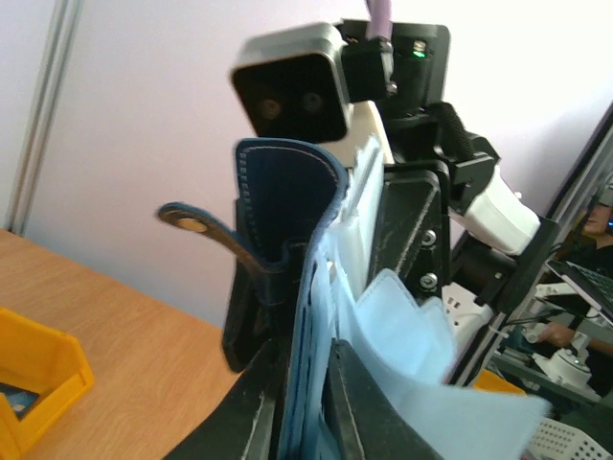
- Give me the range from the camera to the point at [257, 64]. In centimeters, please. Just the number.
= 14.4
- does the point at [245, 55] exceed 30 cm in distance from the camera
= Nope
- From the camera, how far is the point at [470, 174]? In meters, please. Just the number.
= 0.264
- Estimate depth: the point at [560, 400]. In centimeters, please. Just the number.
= 125.0
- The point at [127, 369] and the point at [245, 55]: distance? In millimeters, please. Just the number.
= 568
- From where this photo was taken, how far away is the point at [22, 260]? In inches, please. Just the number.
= 28.0
